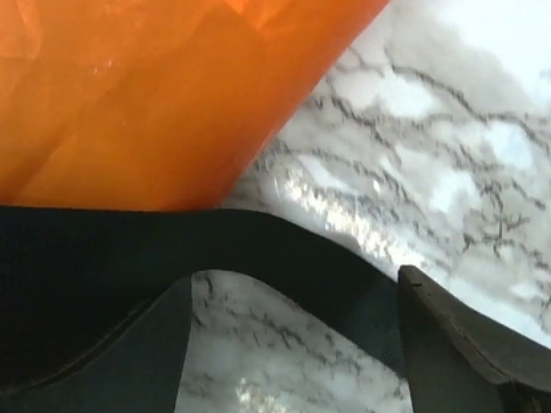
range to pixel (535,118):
17.2 cm
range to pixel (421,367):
11.4 cm
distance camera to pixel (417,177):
16.6 cm
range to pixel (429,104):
16.4 cm
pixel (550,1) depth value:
16.8 cm
